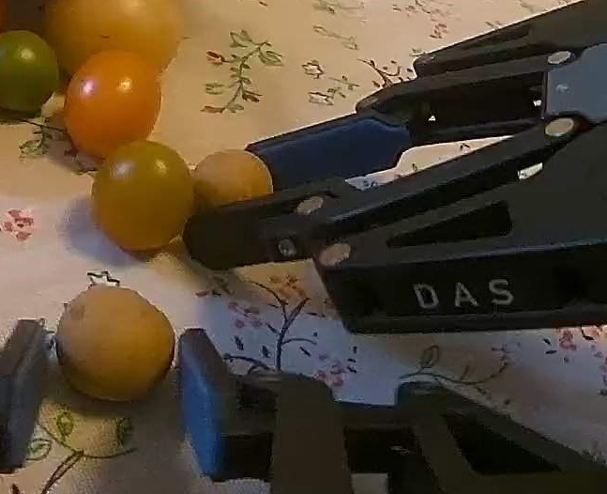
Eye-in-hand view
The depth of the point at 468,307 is 13 centimetres.
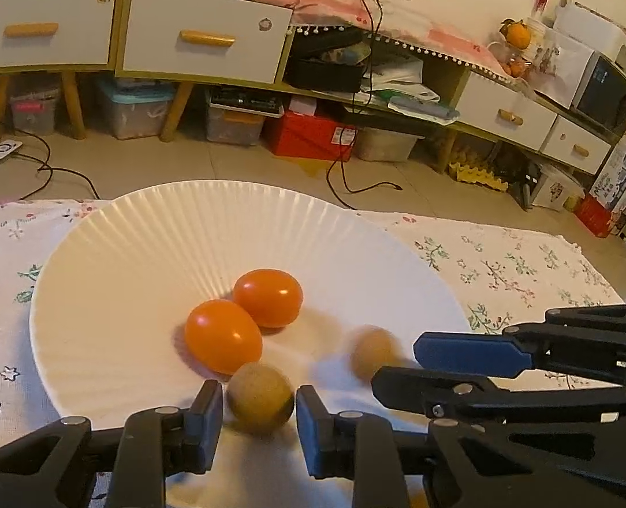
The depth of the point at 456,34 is 113 centimetres.
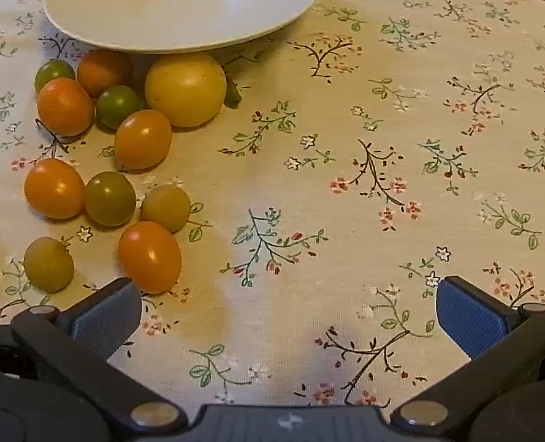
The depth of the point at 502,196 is 26 centimetres.
